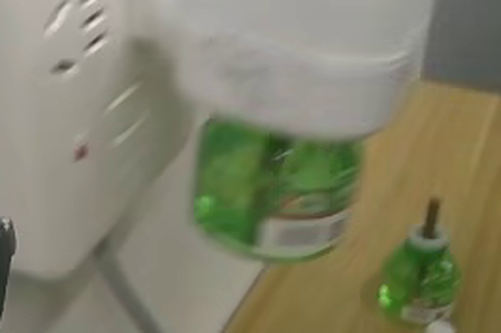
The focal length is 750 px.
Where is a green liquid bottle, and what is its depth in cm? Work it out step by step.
Pixel: (274, 192)
Edges: (197, 181), (349, 207)
Span in pixels = sqrt((349 - 197)^2 + (207 - 181)^2) = 154 px
Actual span: about 4.0 cm
Distance = focal length * actual span / span in pixels = 750 * 4.0 / 154 = 19.5 cm
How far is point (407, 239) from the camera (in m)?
0.407
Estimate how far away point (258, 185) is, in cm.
18.7
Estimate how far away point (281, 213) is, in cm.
18.9
